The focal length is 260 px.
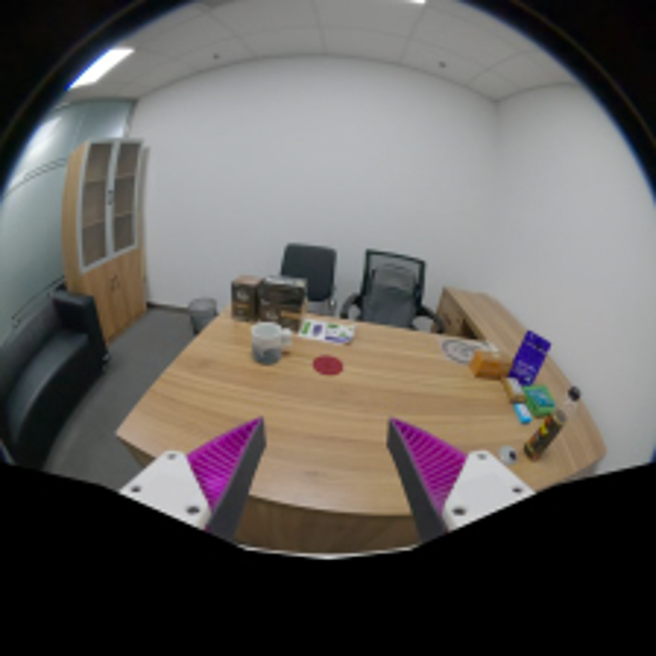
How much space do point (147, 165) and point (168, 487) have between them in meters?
2.937

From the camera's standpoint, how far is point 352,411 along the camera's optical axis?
0.600 m

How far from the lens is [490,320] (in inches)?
49.52

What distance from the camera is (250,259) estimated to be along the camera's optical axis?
209.4 cm

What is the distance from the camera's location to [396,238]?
1906 mm

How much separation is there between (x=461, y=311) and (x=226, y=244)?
1.918 m

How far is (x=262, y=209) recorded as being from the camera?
6.189 feet

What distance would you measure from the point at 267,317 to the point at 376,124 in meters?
1.748

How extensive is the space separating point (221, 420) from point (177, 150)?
2.469 metres

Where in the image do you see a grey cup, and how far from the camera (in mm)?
[270,344], 682 mm

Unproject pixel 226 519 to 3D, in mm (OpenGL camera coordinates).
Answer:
(-38, -72, -68)

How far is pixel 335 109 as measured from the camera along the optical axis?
4.748 ft

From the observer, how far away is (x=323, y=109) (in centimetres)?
145.3

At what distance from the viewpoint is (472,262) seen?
1908mm

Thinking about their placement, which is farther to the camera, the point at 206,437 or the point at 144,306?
the point at 144,306

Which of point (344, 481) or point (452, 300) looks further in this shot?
point (452, 300)

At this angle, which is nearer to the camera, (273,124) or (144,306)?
(273,124)

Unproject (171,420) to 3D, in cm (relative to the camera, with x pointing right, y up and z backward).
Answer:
(-36.4, -21.6, -47.7)
